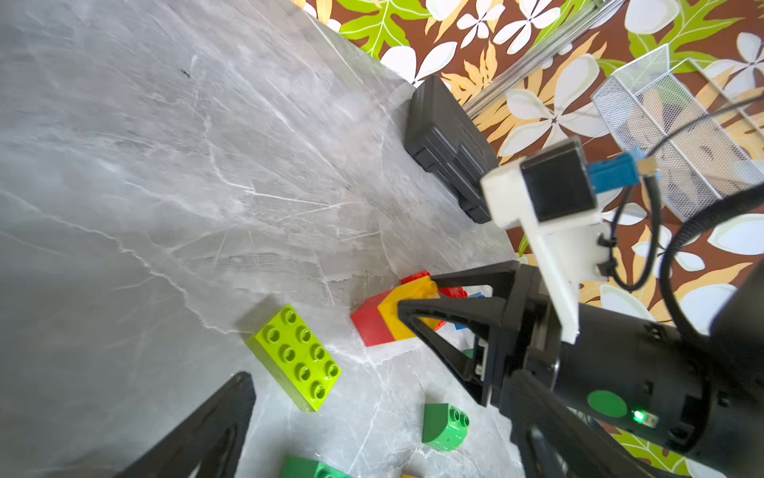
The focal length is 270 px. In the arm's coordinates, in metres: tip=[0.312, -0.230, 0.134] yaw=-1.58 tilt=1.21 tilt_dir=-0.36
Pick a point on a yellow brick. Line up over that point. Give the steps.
Yellow brick: pixel (402, 322)
Spot straight below the gripper: (248, 409)
Error right in the image ≈ 0.081 m
Error up in the image ≈ 0.055 m
Image right, in the arm's axes = (cos(yaw), sin(yaw)) = (cos(-1.58), sin(-1.58)) = (-0.009, -1.000)
Image up, in the arm's axes = (-sin(yaw), cos(yaw)) = (1.000, -0.009)
Move = error right × image right + error up × image up = 0.081 × (-0.009, -1.000) + 0.055 × (1.000, -0.009) = (0.054, -0.081) m
Target = tip + move = (0.312, -0.230) + (0.054, -0.081) = (0.366, -0.311) m
Length of the move = √(0.054² + (-0.081)²) = 0.097 m
Lined up already (within 0.02 m)? 0.097 ≥ 0.02, so no
